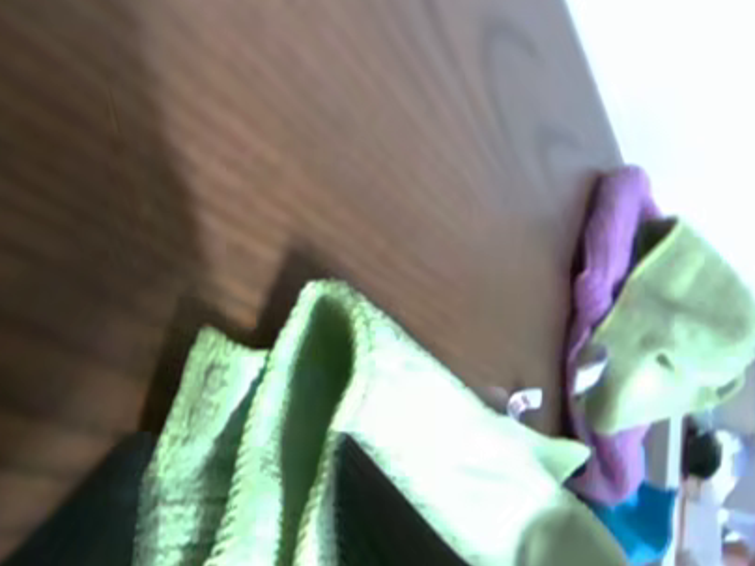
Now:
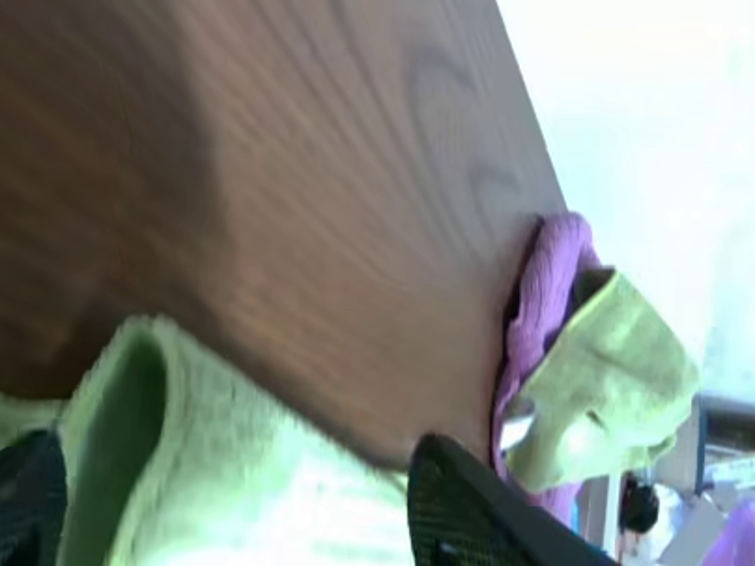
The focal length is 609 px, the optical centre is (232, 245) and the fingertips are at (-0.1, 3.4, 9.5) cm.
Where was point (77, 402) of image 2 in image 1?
[277, 351]
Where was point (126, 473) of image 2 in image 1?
[325, 403]
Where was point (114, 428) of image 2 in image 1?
[311, 369]
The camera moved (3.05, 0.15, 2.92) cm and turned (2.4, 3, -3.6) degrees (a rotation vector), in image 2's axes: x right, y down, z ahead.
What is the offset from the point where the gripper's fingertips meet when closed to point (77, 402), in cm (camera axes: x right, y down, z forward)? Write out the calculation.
Same point in image 1: (277, 351)
Lens distortion: small
With the camera's turn undone = (277, 351) rotated by (-2.4, -3, 3.6) degrees = (238, 379)
Shift in x = 238 − 77 = 161 px
Pixels from centre = 238 − 232 = 6 px
Depth = (focal length × move right − pixels from centre × move ahead) / shift = (609 × 3.05 − 6 × 2.92) / 161 = (1857.45 − 17.52) / 161 = 1839.93 / 161 = 11.4 cm
Right of the camera = (x − centre x) × depth / focal length = (77 − 232) × 11.4 / 609 = -2.9 cm
Down from the camera = (y − centre y) × depth / focal length = (402 − 245) × 11.4 / 609 = 2.9 cm
From the fingertips = (right, down, depth) − fingertips = (-2.9, 2.9, 11.4) − (-0.1, 3.4, 9.5) = (-2.8, -0.5, 1.9) cm
Between the fingers? no
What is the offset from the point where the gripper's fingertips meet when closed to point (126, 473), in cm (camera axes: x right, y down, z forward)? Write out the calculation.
Same point in image 1: (325, 403)
Lens distortion: small
With the camera's turn undone = (325, 403) rotated by (-2.4, -3, 3.6) degrees = (283, 434)
Shift in x = 283 − 126 = 157 px
Pixels from centre = 283 − 232 = 51 px
Depth = (focal length × move right − pixels from centre × move ahead) / shift = (609 × 3.05 − 51 × 2.92) / 157 = (1857.45 − 148.92) / 157 = 1708.53 / 157 = 10.9 cm
Right of the camera = (x − centre x) × depth / focal length = (126 − 232) × 10.9 / 609 = -1.9 cm
Down from the camera = (y − centre y) × depth / focal length = (473 − 245) × 10.9 / 609 = 4.1 cm
From the fingertips = (right, down, depth) − fingertips = (-1.9, 4.1, 10.9) − (-0.1, 3.4, 9.5) = (-1.8, 0.7, 1.4) cm
Between the fingers? maybe
